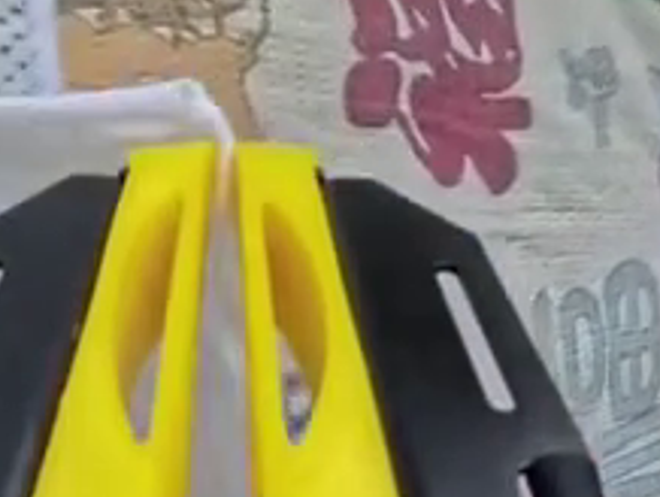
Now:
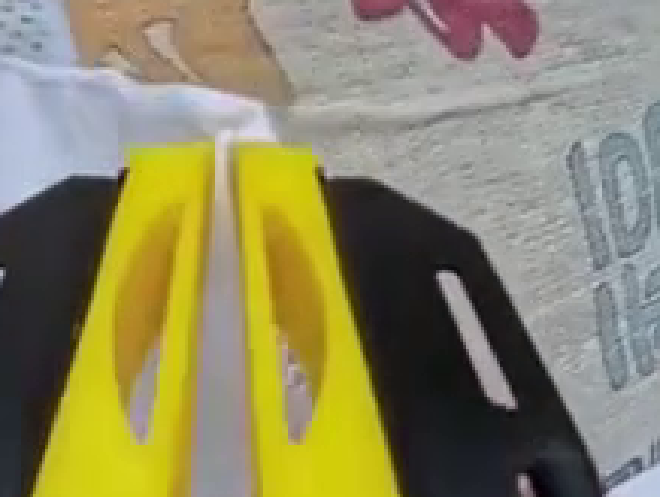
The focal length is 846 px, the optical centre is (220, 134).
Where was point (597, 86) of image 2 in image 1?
[566, 238]
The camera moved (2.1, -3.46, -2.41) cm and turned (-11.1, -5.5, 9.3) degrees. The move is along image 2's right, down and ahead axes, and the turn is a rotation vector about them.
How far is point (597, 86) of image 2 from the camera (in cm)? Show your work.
In image 1: (566, 238)
Lens distortion: too large to triangulate
Depth by eye ≈ 44.0 cm
